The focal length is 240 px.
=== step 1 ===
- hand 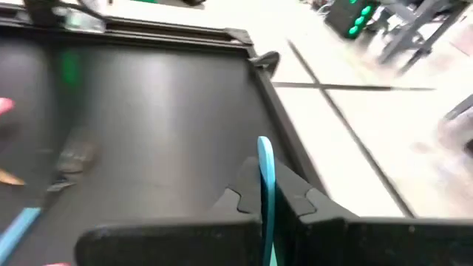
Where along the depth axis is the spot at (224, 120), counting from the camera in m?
0.394 m
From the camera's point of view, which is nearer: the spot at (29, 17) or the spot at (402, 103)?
the spot at (29, 17)
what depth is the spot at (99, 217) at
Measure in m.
0.250 m
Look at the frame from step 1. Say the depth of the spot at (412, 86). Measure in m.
2.606 m
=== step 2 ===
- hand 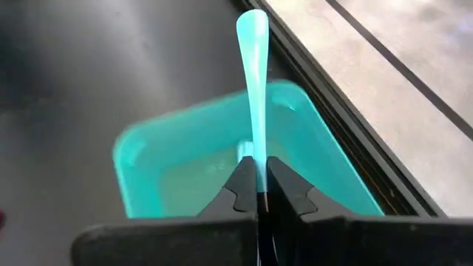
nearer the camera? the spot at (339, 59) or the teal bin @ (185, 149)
the teal bin @ (185, 149)
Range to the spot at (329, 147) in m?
0.165 m
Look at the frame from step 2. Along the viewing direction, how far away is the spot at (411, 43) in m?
1.511 m
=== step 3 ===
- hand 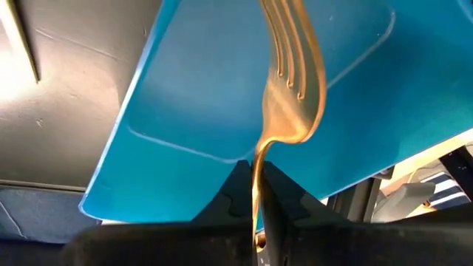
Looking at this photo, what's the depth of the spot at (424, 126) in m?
0.119 m
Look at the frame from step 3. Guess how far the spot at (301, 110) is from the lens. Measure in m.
0.091 m
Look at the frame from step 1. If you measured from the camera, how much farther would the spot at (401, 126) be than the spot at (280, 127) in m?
1.611 m
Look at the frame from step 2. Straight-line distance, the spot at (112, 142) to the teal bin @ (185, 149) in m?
0.076 m
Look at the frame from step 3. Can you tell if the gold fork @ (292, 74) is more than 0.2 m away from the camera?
no
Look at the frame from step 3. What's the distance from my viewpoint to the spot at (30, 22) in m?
0.125 m
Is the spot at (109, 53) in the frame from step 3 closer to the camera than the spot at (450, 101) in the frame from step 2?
yes
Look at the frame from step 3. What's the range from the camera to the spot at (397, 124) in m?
0.130 m
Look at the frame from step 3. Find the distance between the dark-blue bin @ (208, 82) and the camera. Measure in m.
0.157 m
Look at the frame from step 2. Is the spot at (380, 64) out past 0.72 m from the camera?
yes
